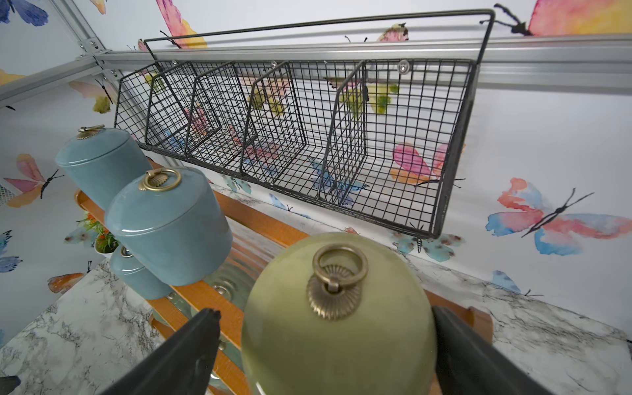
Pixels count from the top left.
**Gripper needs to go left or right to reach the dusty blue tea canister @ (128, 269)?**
left

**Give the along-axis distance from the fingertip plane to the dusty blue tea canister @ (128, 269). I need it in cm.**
15.8cm

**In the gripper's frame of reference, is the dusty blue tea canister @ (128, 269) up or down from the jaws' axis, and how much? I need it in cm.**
12.6cm down

